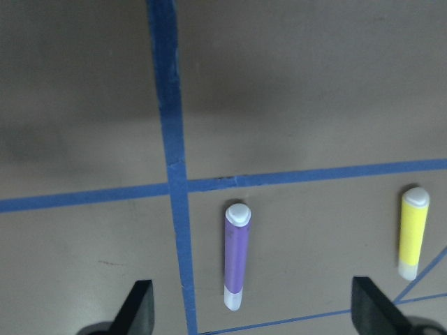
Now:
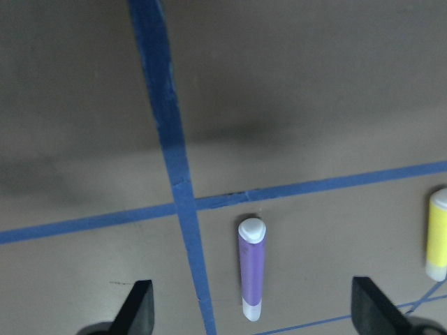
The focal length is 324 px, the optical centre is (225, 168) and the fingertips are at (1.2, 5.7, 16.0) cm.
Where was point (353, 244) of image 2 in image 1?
[331, 238]
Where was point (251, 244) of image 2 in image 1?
[237, 227]
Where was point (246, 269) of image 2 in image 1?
[231, 253]
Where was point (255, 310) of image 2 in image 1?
[236, 299]
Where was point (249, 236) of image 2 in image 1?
[235, 220]
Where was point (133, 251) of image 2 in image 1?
[125, 230]
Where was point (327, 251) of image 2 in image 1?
[306, 243]
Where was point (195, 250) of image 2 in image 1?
[183, 233]
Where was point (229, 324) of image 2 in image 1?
[210, 315]
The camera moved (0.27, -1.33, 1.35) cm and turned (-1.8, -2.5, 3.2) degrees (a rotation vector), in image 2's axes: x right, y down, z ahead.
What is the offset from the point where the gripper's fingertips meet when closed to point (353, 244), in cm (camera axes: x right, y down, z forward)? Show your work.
Match in image 1: (331, 238)
Lens distortion: small
With the camera's turn undone = (331, 238) rotated by (1.8, 2.5, -3.2) degrees = (350, 222)
Disparity in y = 222 − 244 = -22 px
Pixels from centre = 222 − 168 = 54 px
Depth = (focal length × move down − pixels from centre × move ahead) ÷ disparity = (324 × (-1.33) − 54 × 1.35) ÷ (-22) = (-430.92 − 72.9) ÷ (-22) = -503.82 ÷ (-22) = 22.9 cm
Right of the camera = (x − centre x) × depth ÷ focal length = (353 − 225) × 22.9 ÷ 324 = 9.0 cm
Down from the camera = (y − centre y) × depth ÷ focal length = (244 − 168) × 22.9 ÷ 324 = 5.4 cm
From the fingertips = (right, down, depth) − fingertips = (9.0, 5.4, 22.9) − (1.2, 5.7, 16.0) = (7.8, -0.3, 6.9) cm
Between the fingers? no
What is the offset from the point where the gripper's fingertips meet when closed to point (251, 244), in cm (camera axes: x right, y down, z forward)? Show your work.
Match in image 1: (237, 227)
Lens distortion: small
With the camera's turn undone = (237, 227) rotated by (1.8, 2.5, -3.2) degrees = (254, 216)
Disparity in y = 216 − 244 = -28 px
Pixels from centre = 216 − 168 = 48 px
Depth = (focal length × move down − pixels from centre × move ahead) ÷ disparity = (324 × (-1.33) − 48 × 1.35) ÷ (-28) = (-430.92 − 64.8) ÷ (-28) = -495.72 ÷ (-28) = 17.7 cm
Right of the camera = (x − centre x) × depth ÷ focal length = (251 − 225) × 17.7 ÷ 324 = 1.4 cm
Down from the camera = (y − centre y) × depth ÷ focal length = (244 − 168) × 17.7 ÷ 324 = 4.2 cm
From the fingertips = (right, down, depth) − fingertips = (1.4, 4.2, 17.7) − (1.2, 5.7, 16.0) = (0.2, -1.5, 1.7) cm
Between the fingers? no
